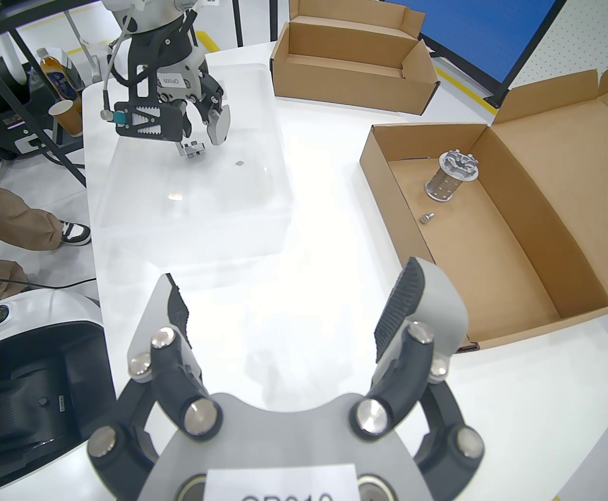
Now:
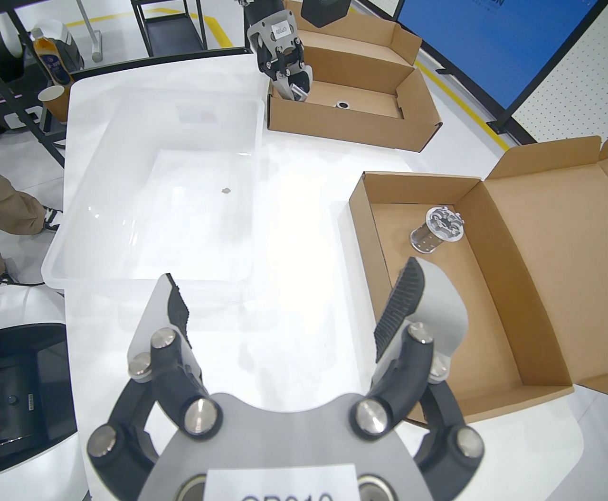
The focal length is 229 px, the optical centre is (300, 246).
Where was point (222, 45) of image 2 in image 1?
hidden
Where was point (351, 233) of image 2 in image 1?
[366, 189]
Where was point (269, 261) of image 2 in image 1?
[289, 219]
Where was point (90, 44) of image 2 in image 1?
[89, 69]
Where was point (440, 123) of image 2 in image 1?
[437, 82]
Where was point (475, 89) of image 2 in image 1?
[468, 67]
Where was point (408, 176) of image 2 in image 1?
[416, 126]
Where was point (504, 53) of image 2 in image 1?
[493, 28]
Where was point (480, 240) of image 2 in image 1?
[496, 184]
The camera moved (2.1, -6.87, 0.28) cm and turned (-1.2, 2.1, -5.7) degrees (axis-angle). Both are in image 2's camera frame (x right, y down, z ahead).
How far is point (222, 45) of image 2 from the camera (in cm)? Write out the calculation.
In image 1: hidden, so can't triangulate
Estimated depth ≈ 167.7 cm
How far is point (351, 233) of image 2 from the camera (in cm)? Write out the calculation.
In image 1: (366, 189)
Lens distortion: small
Corrected for the turn = (366, 189) rotated by (1.2, -2.1, 5.7) degrees = (363, 191)
Parallax in y = 191 - 233 = -42 px
Pixels from centre = 191 - 246 = -55 px
Depth = (focal length · move down - pixels from centre · move ahead) / parallax = (229 · (-6.87) - (-55) · 0.28) / (-42) = (-1573.23 - (-15.4)) / (-42) = -1557.83 / (-42) = 37.1 cm
